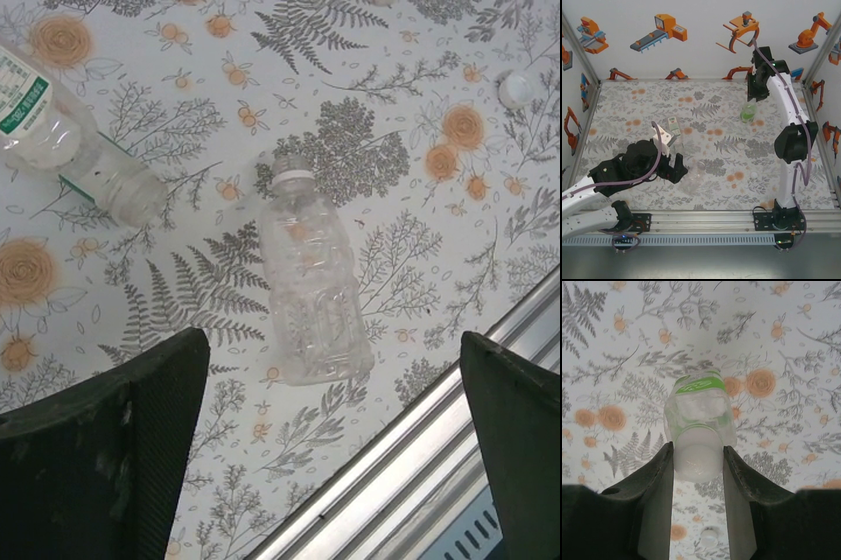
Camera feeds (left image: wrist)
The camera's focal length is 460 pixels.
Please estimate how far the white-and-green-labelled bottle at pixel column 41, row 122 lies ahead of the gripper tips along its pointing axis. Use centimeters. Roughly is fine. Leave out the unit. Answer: 17
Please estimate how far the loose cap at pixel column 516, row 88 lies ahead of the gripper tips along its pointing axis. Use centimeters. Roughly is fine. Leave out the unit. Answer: 32
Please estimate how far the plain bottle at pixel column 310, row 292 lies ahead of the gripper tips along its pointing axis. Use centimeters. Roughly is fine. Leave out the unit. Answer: 14
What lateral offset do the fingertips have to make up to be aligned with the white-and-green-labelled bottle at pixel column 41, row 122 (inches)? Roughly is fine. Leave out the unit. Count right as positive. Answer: -7
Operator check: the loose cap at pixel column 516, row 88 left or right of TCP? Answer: right
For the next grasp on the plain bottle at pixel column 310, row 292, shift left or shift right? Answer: left
